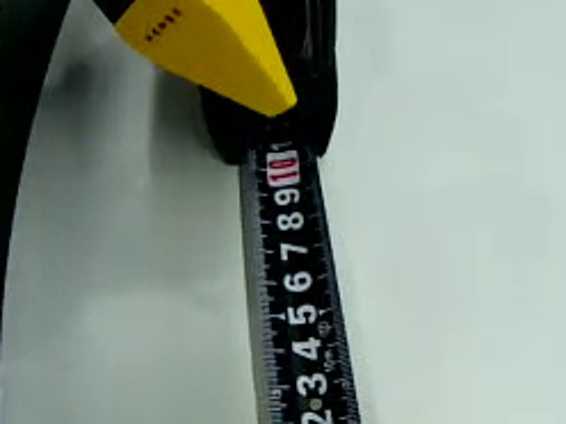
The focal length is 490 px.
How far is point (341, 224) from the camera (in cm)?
16.0
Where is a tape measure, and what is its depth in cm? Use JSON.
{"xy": [297, 320], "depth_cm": 13.4}
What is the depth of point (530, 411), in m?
0.13
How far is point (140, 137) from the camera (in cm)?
17.8
